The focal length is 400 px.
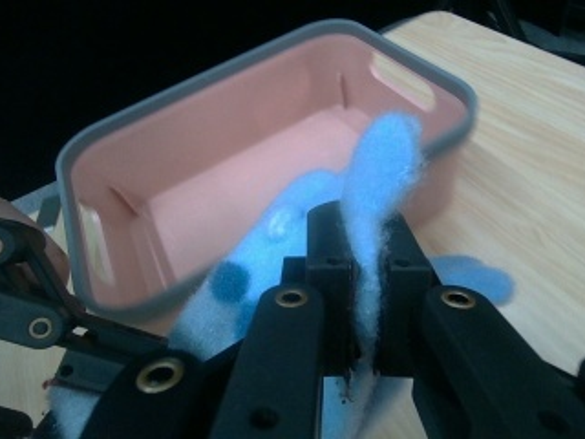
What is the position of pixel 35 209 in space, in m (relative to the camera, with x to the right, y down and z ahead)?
(-0.263, -0.010, 0.419)

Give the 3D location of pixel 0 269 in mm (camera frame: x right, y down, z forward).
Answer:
(-69, 12, 96)

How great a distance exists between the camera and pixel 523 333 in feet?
0.766

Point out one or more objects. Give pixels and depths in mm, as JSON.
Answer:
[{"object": "blue glove", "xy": [382, 154], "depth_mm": 97}, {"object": "tub", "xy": [202, 83], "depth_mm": 341}]

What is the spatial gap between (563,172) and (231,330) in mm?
311

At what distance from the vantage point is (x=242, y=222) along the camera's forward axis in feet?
1.113

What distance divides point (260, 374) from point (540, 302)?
250mm

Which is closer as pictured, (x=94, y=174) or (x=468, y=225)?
(x=468, y=225)

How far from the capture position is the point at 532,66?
0.386m

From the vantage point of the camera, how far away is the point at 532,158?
12.40 inches

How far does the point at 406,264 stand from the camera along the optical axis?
75 millimetres

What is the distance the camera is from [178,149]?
363 mm

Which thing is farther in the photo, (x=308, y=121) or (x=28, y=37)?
(x=28, y=37)

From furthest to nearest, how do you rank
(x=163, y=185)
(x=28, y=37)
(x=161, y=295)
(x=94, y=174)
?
(x=28, y=37), (x=163, y=185), (x=94, y=174), (x=161, y=295)

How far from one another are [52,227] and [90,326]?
1.118 feet

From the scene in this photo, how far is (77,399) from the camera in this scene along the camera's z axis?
0.279 feet

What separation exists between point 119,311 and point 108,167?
0.583ft

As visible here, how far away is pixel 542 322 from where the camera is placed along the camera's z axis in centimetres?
23.5
